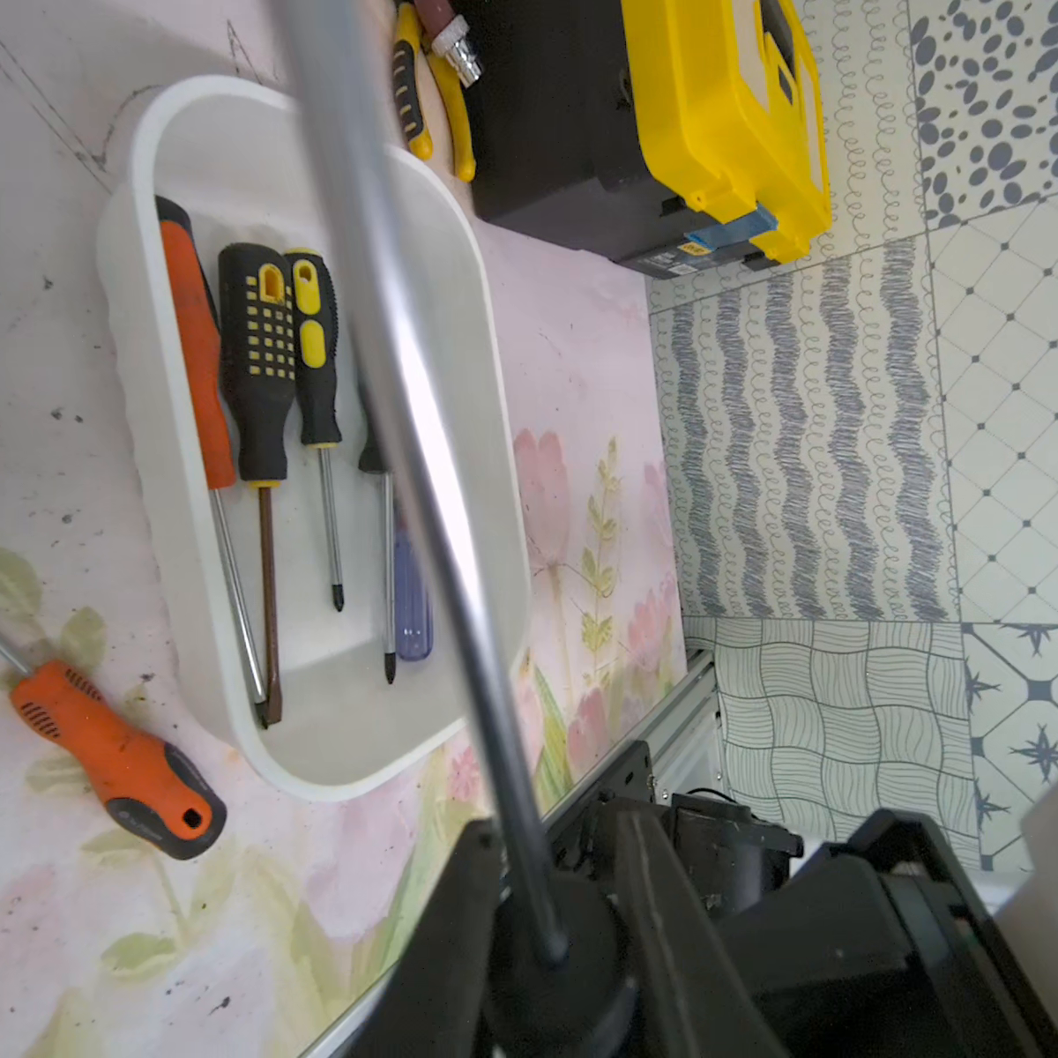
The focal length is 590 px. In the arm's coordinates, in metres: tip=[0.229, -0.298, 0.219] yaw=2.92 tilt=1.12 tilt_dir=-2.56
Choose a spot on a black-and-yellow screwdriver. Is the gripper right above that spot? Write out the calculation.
Black-and-yellow screwdriver: at (314, 284)
Going straight down, the gripper lands at: (99, 755)
Offset right in the picture ≈ 0.047 m
Offset up in the picture ≈ 0.184 m
Picture right, in the arm's axes = (cos(yaw), sin(yaw)) = (cos(2.92), sin(2.92)) = (-0.976, 0.220)
Picture up, in the arm's axes = (-sin(yaw), cos(yaw)) = (-0.220, -0.976)
Move = offset right × picture right + offset up × picture up = 0.047 × (-0.976, 0.220) + 0.184 × (-0.220, -0.976) = (-0.086, -0.169) m
Target = tip + move = (0.229, -0.298) + (-0.086, -0.169) = (0.143, -0.467) m
Length of the move = √((-0.086)² + (-0.169)²) = 0.190 m
Lined up (within 0.02 m)? 0.190 ≥ 0.02, so no
